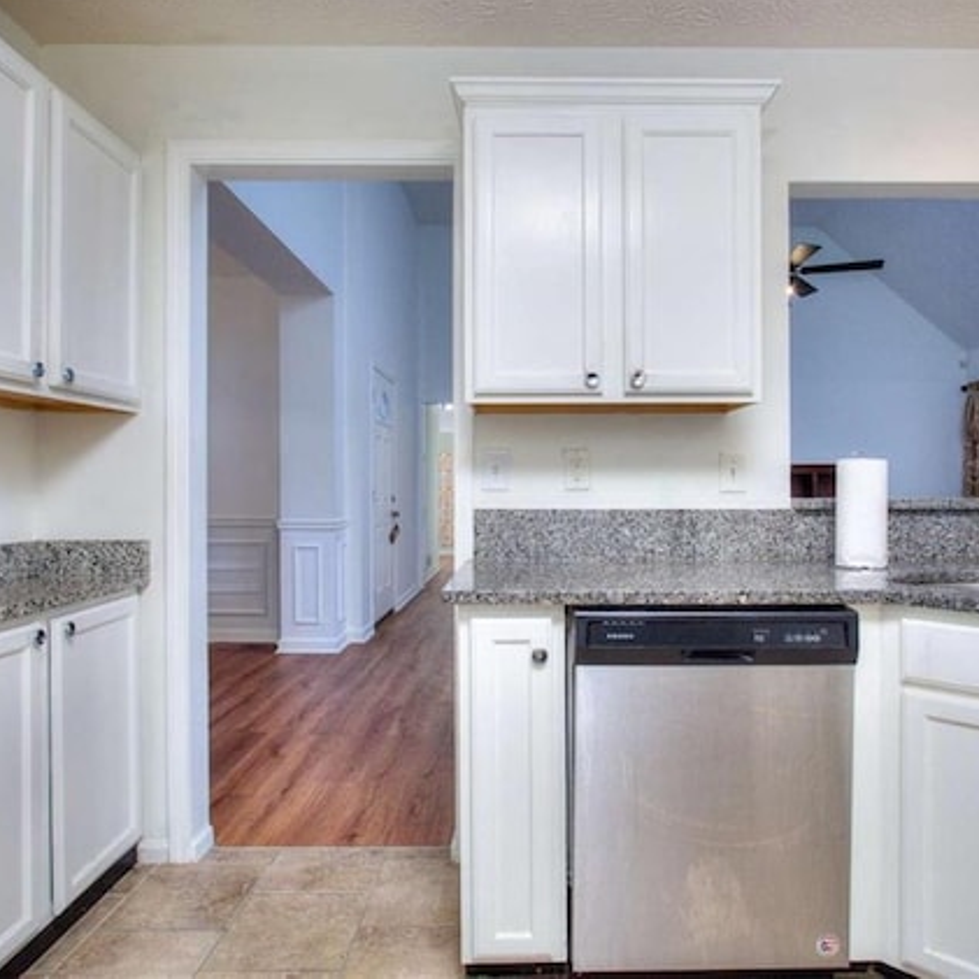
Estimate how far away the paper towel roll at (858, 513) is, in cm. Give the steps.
Endpoints: (862, 457), (860, 570)
Real size ≈ 31.0 cm
Size in the image = √((862 - 860)² + (570 - 457)²) = 113 px
Focal length ≈ 660 px
Depth = focal length · real size / size in the image = 660 · 31.0 / 113 = 181.1 cm
